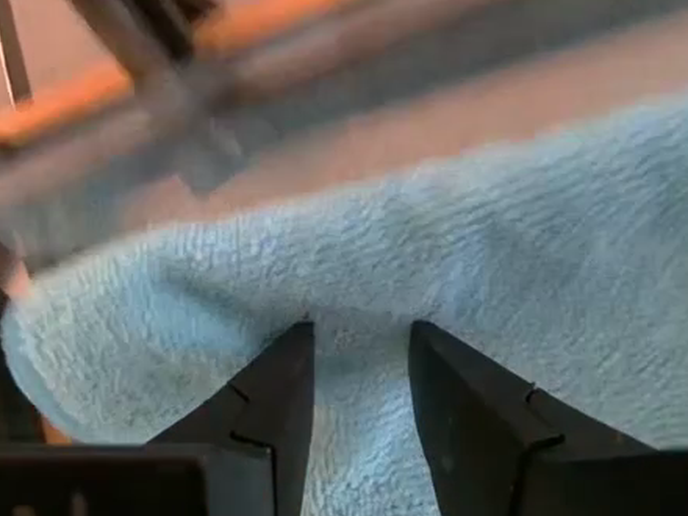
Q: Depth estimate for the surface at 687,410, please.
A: 10.8 centimetres.
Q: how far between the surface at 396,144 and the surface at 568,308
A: 5.4 centimetres.
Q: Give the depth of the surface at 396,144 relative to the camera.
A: 12.6 centimetres.
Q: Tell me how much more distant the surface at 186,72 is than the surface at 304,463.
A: 3.4 centimetres.
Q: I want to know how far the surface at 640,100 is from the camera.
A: 10.9 centimetres.
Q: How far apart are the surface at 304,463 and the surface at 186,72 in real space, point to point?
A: 9.3 centimetres.
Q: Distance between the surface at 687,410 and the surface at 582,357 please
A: 2.3 centimetres.
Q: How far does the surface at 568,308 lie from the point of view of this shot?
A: 11.1 centimetres.
